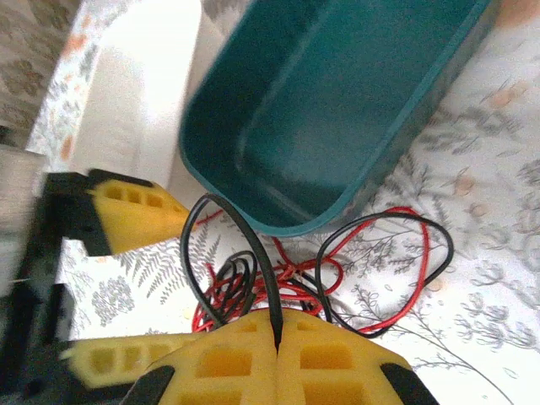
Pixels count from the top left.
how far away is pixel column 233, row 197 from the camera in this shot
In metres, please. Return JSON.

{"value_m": 0.231}

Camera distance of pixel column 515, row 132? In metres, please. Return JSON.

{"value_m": 0.205}

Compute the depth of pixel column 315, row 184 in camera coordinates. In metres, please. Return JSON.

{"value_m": 0.264}

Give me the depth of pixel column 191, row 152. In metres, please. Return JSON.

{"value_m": 0.261}

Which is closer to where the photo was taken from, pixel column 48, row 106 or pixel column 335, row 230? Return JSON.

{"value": "pixel column 335, row 230"}

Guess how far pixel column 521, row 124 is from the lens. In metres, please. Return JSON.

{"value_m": 0.205}

